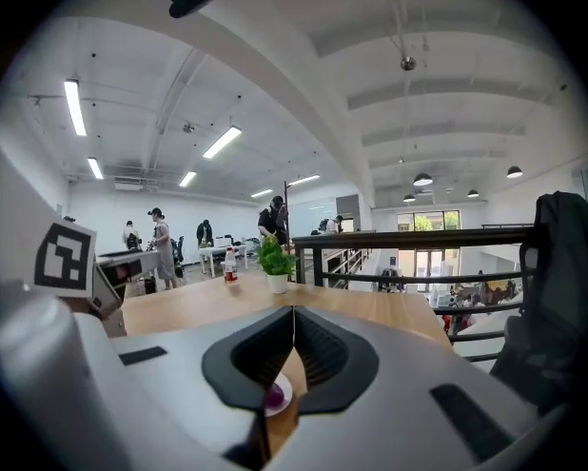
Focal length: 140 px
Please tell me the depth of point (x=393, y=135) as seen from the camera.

286 centimetres

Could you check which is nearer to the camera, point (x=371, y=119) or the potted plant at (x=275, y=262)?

The potted plant at (x=275, y=262)

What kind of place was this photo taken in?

It is a large indoor workspace with white walls and a high ceiling.

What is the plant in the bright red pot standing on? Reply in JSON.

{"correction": "The plant's pot is white, not bright red.", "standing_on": "a wooden table"}

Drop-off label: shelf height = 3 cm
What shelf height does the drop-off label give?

3 cm

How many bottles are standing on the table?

Just one bottle.

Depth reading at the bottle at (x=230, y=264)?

72 centimetres

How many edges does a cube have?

A cube has twelve edges.

